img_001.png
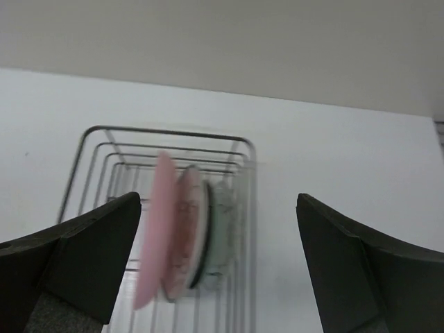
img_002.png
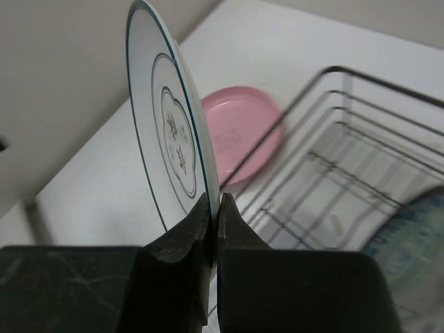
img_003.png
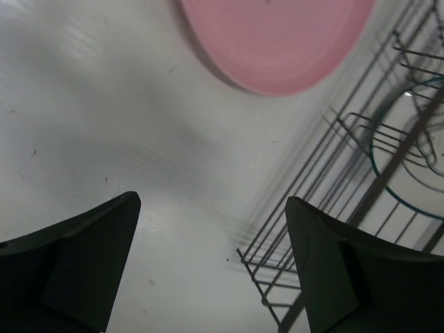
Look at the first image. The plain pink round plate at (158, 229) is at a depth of 28.5 centimeters.
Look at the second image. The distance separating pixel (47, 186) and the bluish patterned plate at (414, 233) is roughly 72.4 centimeters.
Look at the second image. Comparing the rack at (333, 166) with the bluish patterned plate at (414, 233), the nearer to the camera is the bluish patterned plate.
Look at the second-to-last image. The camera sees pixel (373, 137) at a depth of 39.1 centimeters.
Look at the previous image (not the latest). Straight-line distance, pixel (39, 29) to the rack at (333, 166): 57.7 centimeters.
